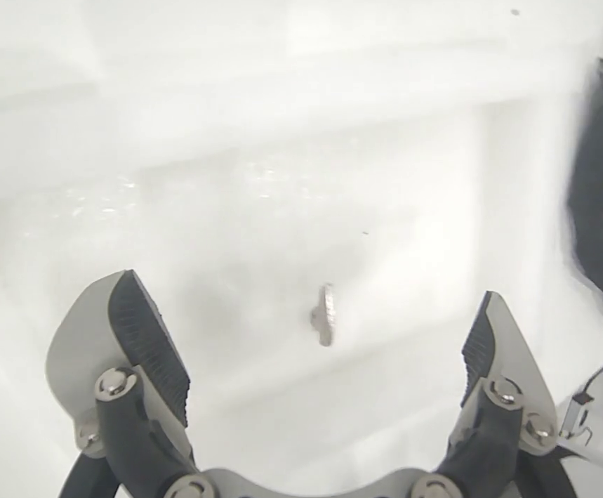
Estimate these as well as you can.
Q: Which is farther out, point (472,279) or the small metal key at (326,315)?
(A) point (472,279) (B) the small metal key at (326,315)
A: (A)
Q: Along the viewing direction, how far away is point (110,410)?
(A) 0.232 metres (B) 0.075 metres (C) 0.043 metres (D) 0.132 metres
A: (B)
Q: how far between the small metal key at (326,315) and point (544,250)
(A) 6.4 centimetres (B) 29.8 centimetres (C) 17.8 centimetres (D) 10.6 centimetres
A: (C)
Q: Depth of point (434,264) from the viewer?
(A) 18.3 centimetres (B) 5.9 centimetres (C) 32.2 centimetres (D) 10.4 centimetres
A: (A)
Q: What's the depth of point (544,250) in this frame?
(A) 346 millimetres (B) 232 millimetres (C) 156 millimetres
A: (B)
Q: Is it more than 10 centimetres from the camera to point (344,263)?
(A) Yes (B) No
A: (A)
